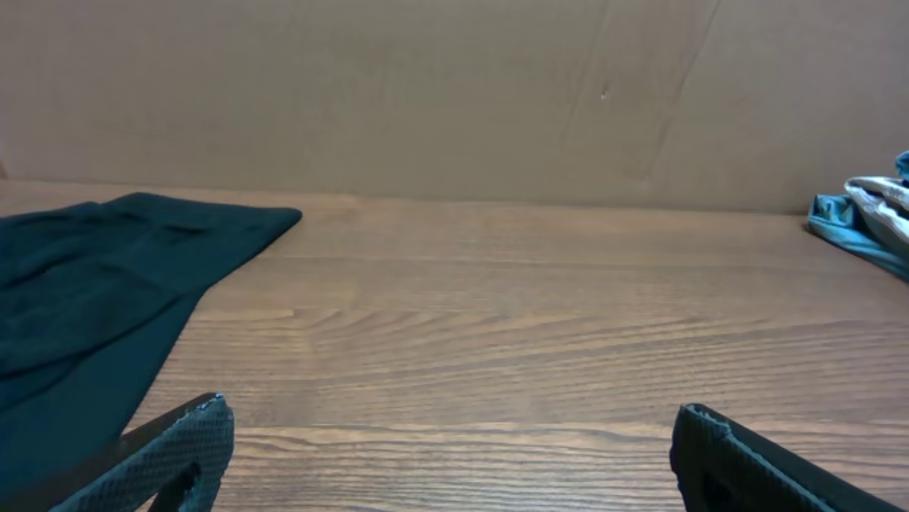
the fabric at (111,265) range from camera (centimeters): 40
lateral correction for the fabric at (111,265): left
